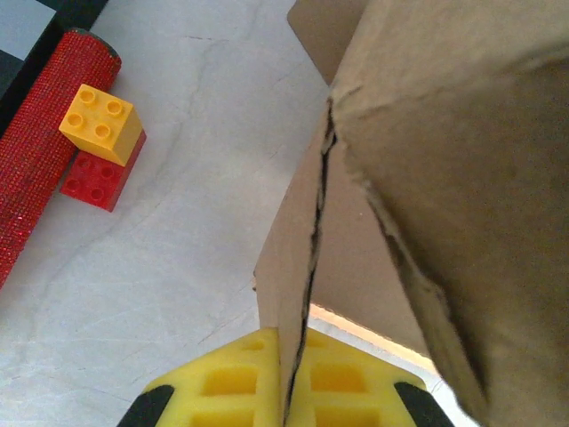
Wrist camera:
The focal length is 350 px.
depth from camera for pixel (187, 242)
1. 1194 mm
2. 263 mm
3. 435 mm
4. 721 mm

2.

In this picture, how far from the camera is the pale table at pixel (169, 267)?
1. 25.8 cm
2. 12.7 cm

1.

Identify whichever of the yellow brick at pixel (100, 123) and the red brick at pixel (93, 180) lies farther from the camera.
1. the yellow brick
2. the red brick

2.

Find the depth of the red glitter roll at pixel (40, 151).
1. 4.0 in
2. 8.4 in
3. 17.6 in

2.

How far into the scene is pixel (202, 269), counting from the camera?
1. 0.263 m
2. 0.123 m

1.

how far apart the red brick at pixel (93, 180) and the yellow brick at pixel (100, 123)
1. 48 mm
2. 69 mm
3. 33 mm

1.

